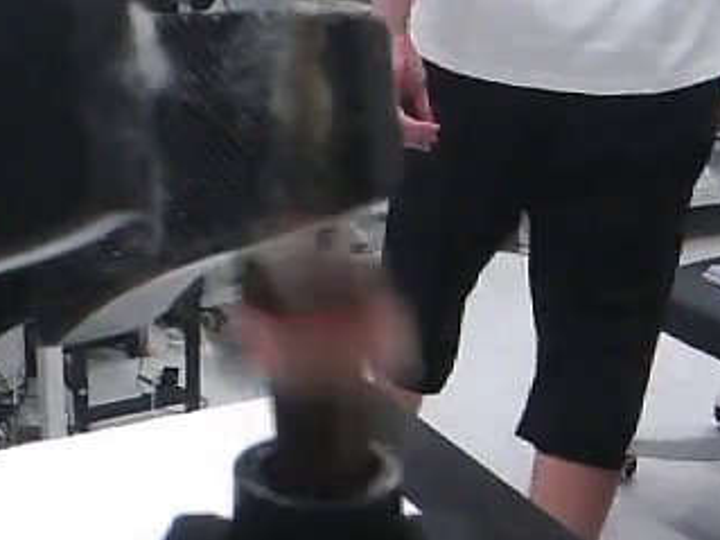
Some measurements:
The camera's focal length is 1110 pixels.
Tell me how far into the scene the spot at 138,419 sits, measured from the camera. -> 221 cm
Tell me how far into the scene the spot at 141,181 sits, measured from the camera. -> 10 cm
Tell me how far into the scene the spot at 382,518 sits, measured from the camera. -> 11 cm
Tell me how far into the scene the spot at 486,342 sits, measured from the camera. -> 272 cm
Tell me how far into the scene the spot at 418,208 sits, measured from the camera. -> 144 cm
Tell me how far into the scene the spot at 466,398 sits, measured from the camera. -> 242 cm
